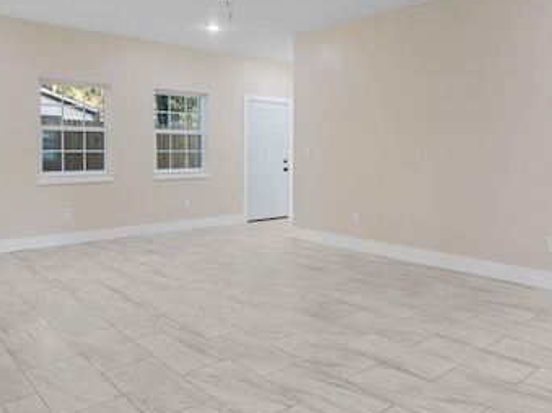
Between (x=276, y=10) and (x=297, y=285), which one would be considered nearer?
(x=297, y=285)

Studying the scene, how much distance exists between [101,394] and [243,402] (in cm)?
68

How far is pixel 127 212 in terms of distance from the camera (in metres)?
6.42

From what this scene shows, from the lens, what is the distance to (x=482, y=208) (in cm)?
439

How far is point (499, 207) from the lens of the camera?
4270 mm

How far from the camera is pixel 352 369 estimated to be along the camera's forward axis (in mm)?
2583

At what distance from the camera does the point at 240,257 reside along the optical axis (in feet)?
17.2

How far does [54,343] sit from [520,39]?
4.28 m

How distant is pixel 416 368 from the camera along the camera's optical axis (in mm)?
2595

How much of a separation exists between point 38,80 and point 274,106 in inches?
145

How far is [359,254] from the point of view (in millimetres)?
5418

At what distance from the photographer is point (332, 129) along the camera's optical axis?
5.81 metres

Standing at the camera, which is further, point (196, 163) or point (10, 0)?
point (196, 163)

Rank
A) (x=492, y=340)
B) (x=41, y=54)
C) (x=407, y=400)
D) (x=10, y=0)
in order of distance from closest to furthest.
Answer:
(x=407, y=400), (x=492, y=340), (x=10, y=0), (x=41, y=54)

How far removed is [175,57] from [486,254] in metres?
4.85

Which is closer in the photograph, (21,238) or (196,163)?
(21,238)

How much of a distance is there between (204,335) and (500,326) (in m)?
1.94

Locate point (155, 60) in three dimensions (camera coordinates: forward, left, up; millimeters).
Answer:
(6487, 1698, 2067)

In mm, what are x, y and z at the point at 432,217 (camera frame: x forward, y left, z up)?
(4814, -1595, -93)

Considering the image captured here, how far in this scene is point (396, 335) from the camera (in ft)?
9.94

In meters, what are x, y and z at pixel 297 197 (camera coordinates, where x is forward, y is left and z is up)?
(6.35, -0.29, 0.14)

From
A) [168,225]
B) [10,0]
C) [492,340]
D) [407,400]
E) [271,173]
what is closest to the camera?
[407,400]

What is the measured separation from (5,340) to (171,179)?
13.1 ft
